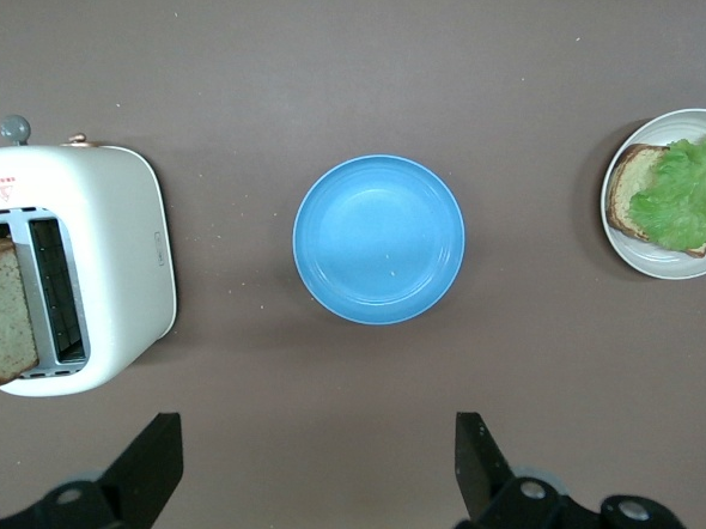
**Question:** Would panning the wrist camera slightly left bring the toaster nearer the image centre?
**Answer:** yes

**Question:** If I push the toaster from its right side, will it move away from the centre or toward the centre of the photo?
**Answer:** away from the centre

